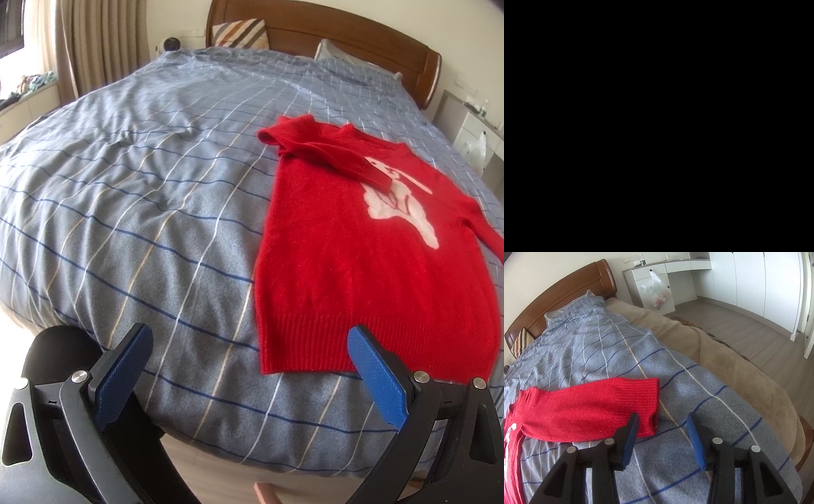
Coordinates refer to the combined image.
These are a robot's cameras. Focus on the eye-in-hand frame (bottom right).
Which is closer to where the photo was taken from, the hanging plastic bag at (656, 291) or the beige blanket at (735, 363)? The beige blanket.
Give an estimate of the distance between the point at (666, 370) and the hanging plastic bag at (656, 291). Round it. Say it as you would aloud. One hundred forty-eight centimetres.
Compute the depth of the point at (660, 308) in camera coordinates. Round it. Say it as you would aloud. One hundred forty-five centimetres.
Tell me the distance from the camera to the point at (758, 419). Round it. Say it as you would aloud. Nine centimetres.
Figure out whether the point at (666, 370) or the point at (663, 480) is nearer the camera. The point at (663, 480).
